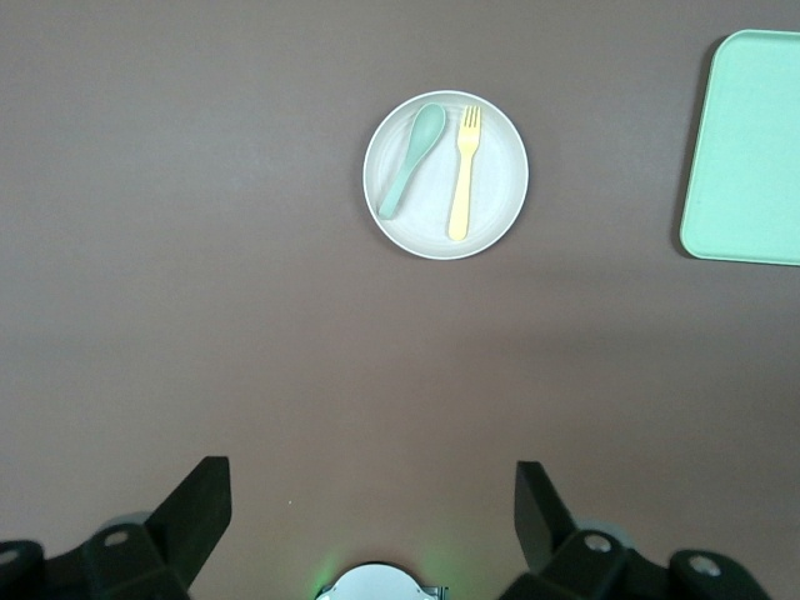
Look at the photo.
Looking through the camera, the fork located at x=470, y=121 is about 23.0 inches away.
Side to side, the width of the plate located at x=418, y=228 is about 7.9 inches.
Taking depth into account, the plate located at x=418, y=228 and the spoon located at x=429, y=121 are 5.1 inches apart.
